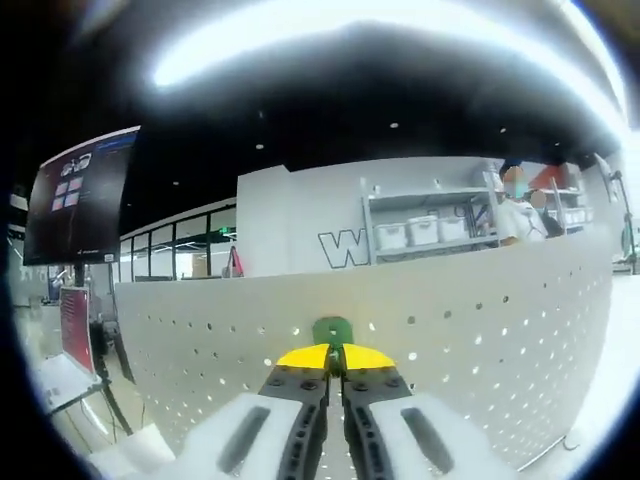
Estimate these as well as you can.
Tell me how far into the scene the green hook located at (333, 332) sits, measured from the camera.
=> In camera coordinates, the green hook located at (333, 332) has a depth of 0.13m.
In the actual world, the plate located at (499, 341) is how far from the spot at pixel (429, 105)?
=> The plate located at (499, 341) and the spot at pixel (429, 105) sit about 2.59m from each other.
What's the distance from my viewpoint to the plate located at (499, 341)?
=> The distance from the camera to the plate located at (499, 341) comes out to 0.11m.
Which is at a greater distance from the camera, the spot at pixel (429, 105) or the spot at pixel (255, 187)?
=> Between the spot at pixel (429, 105) and the spot at pixel (255, 187), the object deeper in the scene is the spot at pixel (255, 187).
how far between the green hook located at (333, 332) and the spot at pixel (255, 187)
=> The green hook located at (333, 332) and the spot at pixel (255, 187) are 3.01m apart.
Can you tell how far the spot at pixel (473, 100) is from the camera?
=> Along the camera's viewing axis, the spot at pixel (473, 100) is 1.63m out.
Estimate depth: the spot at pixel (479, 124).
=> The distance from the camera to the spot at pixel (479, 124) is 1.98m.
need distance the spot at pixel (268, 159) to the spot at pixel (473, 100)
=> Measured in 3D, the distance from the spot at pixel (268, 159) to the spot at pixel (473, 100) is 2.79m.
